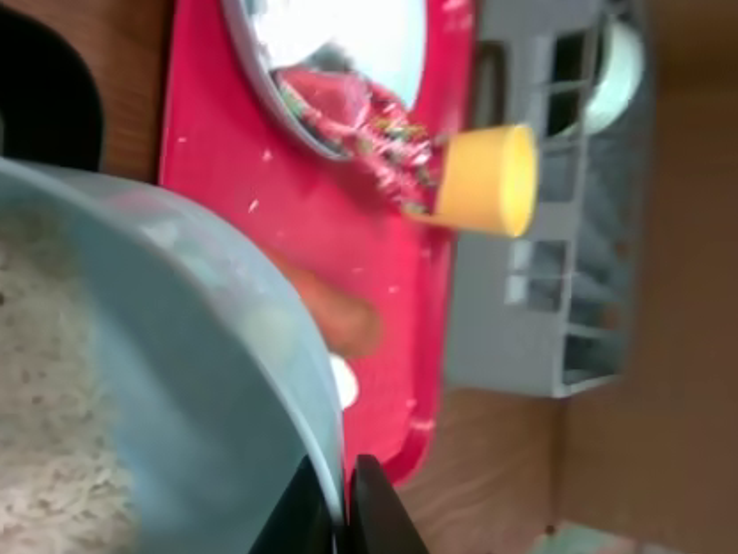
| the surface at (650, 9) or the surface at (678, 462) farther away | The surface at (678, 462) |
| farther one between the surface at (327, 485) and the surface at (353, 364) | The surface at (353, 364) |
| sensor-to-surface at (467, 180) distance | 376 mm |
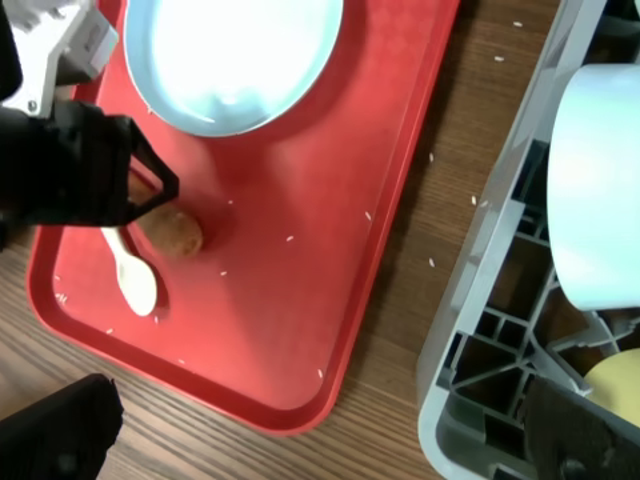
| the surface at (308, 34) or the surface at (563, 95) farther away | The surface at (308, 34) |
| farther one between the surface at (431, 283) and the surface at (610, 172) | The surface at (431, 283) |
| sensor-to-surface at (334, 19) distance | 315 mm |
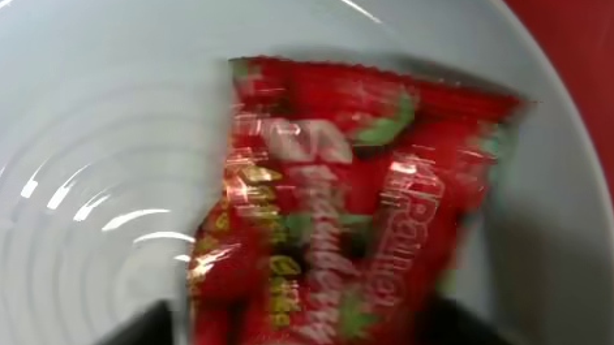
| sensor-to-surface at (134, 290) distance | 101 mm |
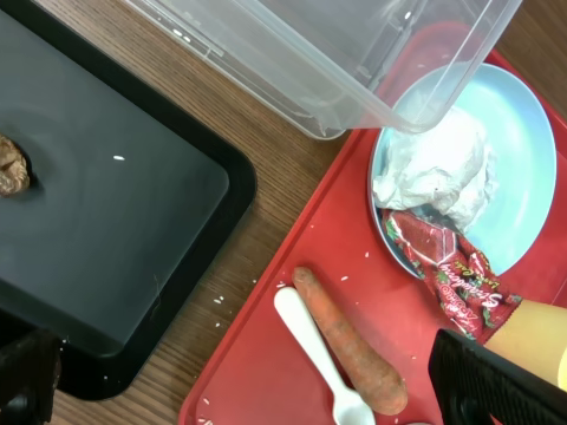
| sensor-to-surface at (312, 18) distance | 291 mm |
